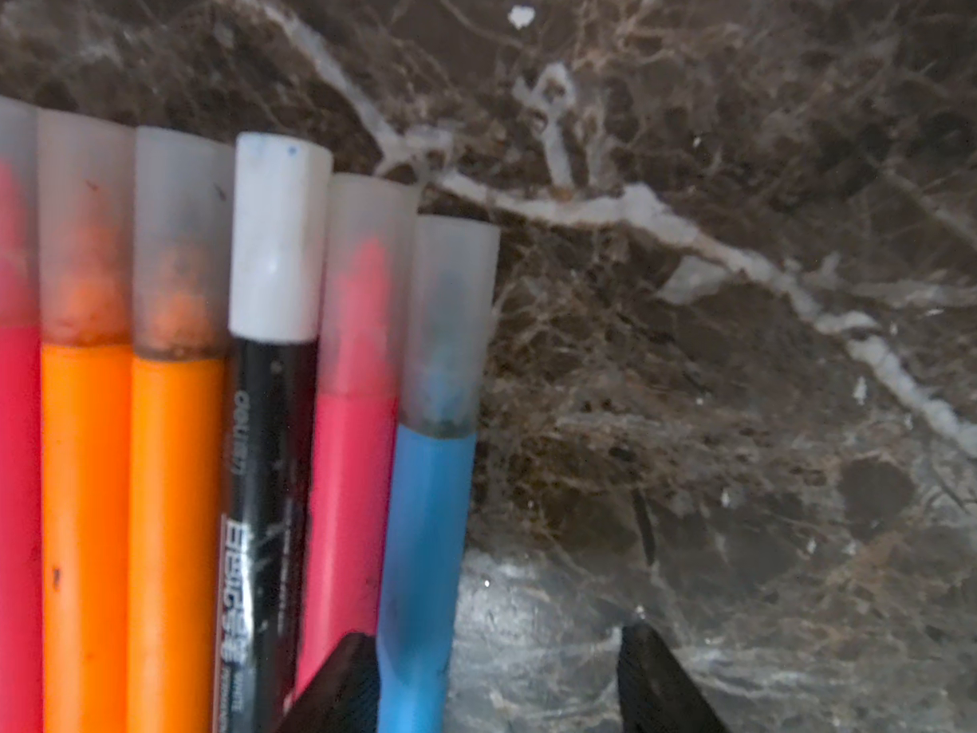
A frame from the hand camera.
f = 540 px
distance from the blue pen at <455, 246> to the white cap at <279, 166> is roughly 3 cm
